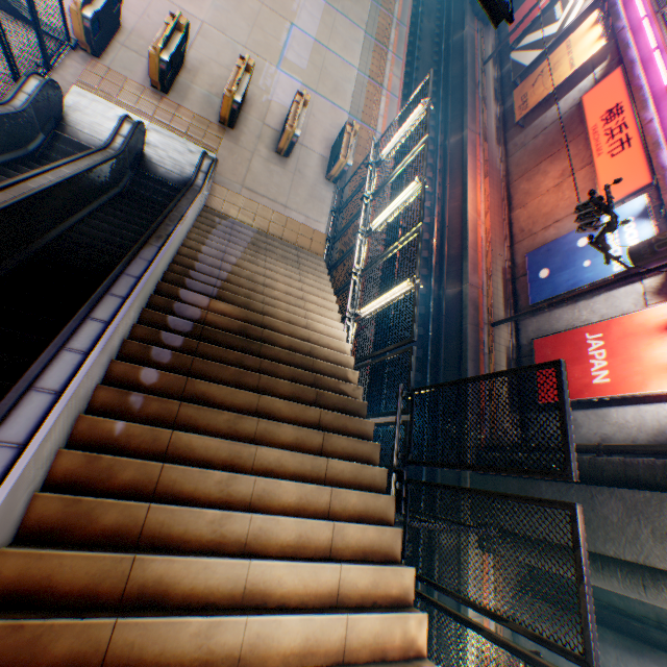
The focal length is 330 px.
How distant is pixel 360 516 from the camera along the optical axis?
4.38 meters

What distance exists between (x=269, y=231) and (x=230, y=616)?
986cm

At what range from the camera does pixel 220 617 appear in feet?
9.29

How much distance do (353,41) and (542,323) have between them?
15.7 meters

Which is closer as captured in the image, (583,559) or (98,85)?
(583,559)

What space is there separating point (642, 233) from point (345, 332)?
11041 millimetres

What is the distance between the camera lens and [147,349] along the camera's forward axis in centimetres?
468

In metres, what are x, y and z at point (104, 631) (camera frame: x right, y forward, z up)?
(-1.71, 2.49, -2.22)

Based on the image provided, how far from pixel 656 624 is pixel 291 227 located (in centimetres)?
1507

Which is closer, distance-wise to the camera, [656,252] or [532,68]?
[656,252]

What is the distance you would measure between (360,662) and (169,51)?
45.6ft

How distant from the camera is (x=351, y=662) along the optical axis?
10.5ft

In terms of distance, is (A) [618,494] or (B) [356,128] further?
(B) [356,128]

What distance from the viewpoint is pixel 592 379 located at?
11.1 metres

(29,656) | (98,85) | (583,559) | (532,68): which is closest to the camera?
(29,656)

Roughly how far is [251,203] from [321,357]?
6.66 m

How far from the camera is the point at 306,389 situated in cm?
561

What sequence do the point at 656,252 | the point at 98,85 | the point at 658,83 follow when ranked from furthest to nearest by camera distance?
1. the point at 658,83
2. the point at 98,85
3. the point at 656,252

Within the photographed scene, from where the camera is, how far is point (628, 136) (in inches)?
513

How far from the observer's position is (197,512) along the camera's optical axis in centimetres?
340

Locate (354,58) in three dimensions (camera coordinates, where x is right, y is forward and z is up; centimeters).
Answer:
(99, 1551, 1277)

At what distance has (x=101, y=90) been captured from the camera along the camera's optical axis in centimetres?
955

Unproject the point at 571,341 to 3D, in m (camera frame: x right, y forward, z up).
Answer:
(8.64, 12.10, -0.28)
